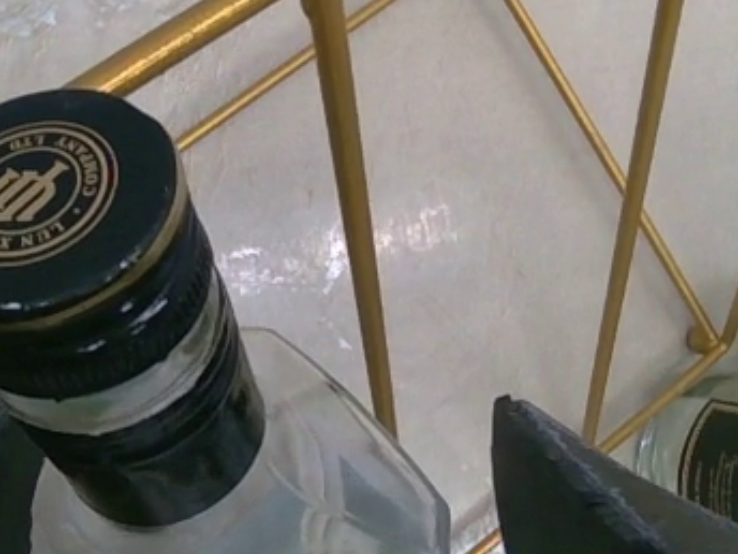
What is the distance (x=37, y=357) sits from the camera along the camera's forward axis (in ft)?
0.280

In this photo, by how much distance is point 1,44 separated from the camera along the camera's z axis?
29.6 cm

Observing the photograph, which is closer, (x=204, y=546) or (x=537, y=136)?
(x=204, y=546)

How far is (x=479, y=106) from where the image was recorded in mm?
369

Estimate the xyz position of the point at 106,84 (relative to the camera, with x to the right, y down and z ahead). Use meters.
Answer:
(-0.031, -0.023, 0.106)

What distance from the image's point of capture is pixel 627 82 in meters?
0.397

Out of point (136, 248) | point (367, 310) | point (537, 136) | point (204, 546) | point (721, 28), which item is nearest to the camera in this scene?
point (136, 248)

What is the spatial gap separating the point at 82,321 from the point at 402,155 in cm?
27.9

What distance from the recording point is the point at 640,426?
1.278 ft

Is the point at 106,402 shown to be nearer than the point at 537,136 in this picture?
Yes

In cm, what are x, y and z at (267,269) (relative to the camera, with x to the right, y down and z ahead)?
(-3.7, -0.3, 33.1)

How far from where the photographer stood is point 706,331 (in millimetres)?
396

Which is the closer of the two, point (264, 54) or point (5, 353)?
point (5, 353)

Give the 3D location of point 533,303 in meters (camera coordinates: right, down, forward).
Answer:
(0.065, 0.011, 0.376)

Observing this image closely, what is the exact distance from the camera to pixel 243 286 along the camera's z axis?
327 mm

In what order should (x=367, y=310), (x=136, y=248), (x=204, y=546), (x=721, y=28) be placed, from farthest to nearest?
1. (x=721, y=28)
2. (x=367, y=310)
3. (x=204, y=546)
4. (x=136, y=248)

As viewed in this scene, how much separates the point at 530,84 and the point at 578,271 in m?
0.079

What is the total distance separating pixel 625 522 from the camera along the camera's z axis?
3.68 inches

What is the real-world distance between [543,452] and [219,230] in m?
0.224

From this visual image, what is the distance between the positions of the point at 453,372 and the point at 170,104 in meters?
0.147

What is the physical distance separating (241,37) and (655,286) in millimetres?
202

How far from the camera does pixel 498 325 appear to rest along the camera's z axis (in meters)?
0.369
